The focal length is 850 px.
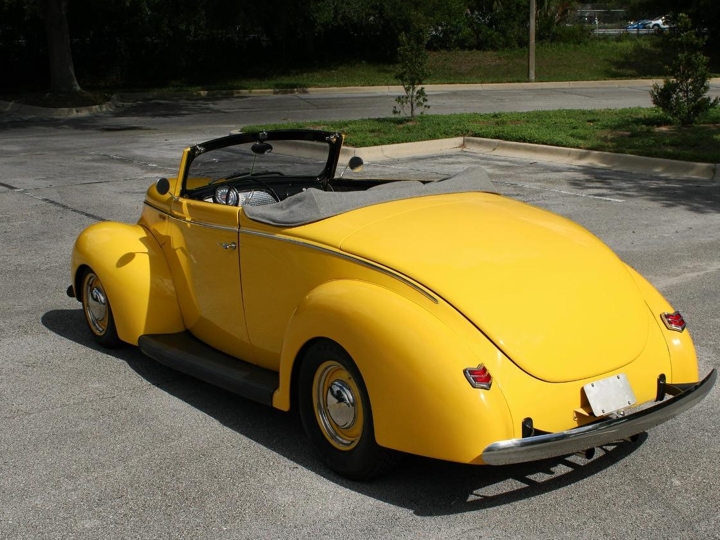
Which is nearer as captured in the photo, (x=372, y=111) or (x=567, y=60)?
(x=372, y=111)

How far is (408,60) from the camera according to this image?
702 inches

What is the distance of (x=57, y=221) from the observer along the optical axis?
9.80 meters

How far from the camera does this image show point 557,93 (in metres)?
27.0

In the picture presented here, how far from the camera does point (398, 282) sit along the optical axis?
385 cm

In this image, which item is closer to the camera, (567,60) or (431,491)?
(431,491)

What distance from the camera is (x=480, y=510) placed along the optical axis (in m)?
3.65

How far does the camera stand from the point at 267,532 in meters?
3.51

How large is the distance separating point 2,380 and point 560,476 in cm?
343

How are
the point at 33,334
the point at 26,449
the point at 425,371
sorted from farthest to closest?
1. the point at 33,334
2. the point at 26,449
3. the point at 425,371

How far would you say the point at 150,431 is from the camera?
451 cm

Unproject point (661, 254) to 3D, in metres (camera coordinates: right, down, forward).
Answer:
(2.81, -0.14, 7.91)

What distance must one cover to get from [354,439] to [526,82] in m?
28.1

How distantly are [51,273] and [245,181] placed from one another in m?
3.28

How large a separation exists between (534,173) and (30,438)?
942 cm

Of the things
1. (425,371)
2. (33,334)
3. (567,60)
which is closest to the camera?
(425,371)

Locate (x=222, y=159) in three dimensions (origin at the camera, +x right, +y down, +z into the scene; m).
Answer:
(-0.86, -0.69, 5.33)

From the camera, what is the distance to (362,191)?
456 centimetres

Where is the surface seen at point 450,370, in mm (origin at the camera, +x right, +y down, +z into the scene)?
(371, 412, 3468)

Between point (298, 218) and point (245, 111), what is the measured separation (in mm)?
20259

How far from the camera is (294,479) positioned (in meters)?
3.97

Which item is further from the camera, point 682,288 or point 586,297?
point 682,288

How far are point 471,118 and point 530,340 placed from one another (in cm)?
1491
